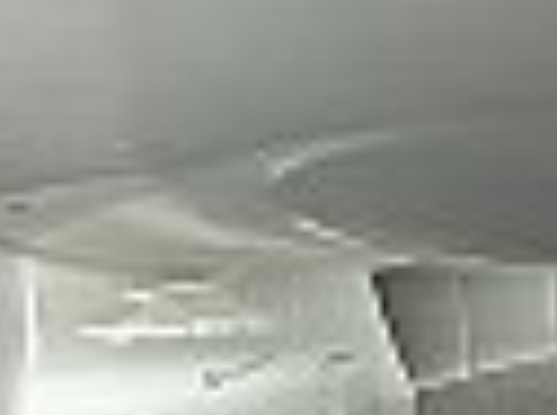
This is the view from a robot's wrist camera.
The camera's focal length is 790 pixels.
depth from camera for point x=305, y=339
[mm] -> 458 mm, roughly.
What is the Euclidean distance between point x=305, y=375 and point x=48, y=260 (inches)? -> Around 6.6 in, point to point.
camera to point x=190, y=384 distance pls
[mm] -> I'd estimate 398 mm.
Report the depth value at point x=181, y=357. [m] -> The depth is 0.397 m.
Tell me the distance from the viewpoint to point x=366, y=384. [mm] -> 491 mm or so.
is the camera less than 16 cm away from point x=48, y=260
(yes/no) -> No
